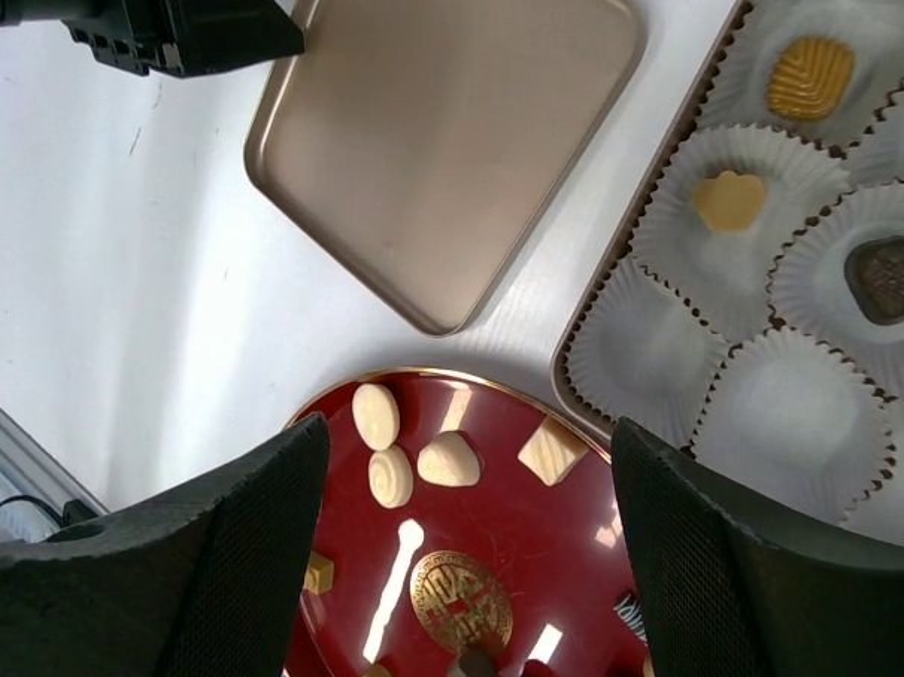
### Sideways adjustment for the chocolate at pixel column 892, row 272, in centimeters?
Something like 15.3 cm right.

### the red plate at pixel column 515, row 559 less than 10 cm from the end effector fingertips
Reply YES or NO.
NO.

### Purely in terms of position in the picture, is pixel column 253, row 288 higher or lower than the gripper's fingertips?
In the picture, pixel column 253, row 288 appears higher than the gripper's fingertips.

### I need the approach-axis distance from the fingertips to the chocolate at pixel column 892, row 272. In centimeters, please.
7.8 cm or so.

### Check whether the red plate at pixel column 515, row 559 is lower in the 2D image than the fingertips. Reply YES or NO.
YES.

